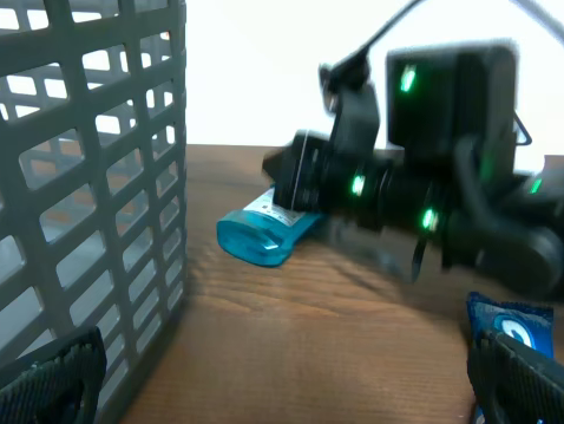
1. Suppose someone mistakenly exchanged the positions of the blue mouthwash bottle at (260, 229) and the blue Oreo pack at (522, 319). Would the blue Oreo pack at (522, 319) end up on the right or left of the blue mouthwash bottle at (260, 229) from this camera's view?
left
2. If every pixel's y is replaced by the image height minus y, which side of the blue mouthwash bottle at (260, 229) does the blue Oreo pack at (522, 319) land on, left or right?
right
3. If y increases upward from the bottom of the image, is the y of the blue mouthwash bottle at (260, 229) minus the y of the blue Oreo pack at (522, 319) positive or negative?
positive
